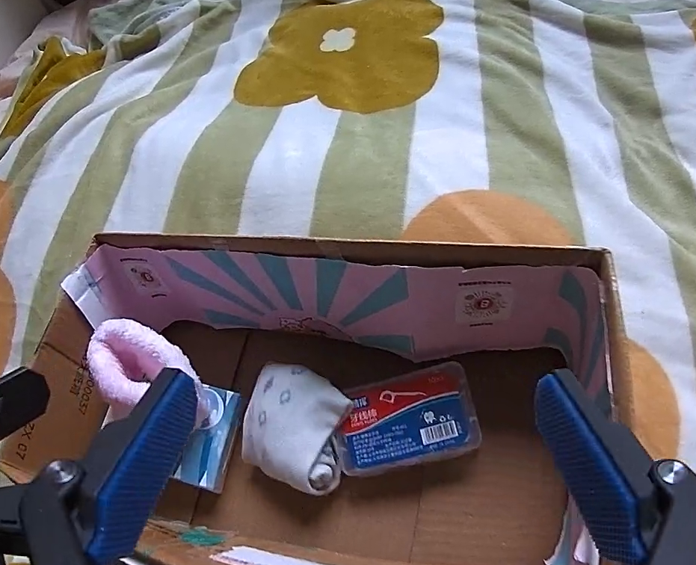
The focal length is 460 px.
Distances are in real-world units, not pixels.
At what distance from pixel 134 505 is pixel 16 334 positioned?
399mm

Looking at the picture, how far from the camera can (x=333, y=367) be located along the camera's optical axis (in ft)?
0.969

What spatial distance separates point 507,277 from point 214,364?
0.210 m

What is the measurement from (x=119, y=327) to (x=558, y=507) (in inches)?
10.64

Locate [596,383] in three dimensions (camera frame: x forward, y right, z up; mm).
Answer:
(186, 113, -48)

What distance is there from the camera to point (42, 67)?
56.0cm

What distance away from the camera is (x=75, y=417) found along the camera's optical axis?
25.7 centimetres

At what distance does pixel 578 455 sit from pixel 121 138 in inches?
19.43

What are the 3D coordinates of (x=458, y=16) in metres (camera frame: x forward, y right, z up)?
(0.485, 0.135, 0.327)

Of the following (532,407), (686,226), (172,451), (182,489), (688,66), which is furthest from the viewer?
(688,66)

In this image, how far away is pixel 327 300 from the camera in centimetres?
26.3

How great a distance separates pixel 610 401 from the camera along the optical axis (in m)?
0.160

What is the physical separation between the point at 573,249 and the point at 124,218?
0.373m

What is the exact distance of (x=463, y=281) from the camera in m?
0.220

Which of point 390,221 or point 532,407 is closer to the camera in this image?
point 532,407

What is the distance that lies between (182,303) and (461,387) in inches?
7.79

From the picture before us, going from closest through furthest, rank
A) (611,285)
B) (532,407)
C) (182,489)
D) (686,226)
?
(611,285) → (532,407) → (182,489) → (686,226)

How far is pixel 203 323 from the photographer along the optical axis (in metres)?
0.330

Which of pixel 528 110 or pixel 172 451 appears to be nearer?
pixel 172 451

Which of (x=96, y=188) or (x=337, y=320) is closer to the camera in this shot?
(x=337, y=320)

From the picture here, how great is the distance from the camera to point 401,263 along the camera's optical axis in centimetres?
22.1

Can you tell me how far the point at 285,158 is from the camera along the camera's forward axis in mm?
397

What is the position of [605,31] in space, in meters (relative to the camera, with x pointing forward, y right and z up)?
(0.438, 0.317, 0.306)
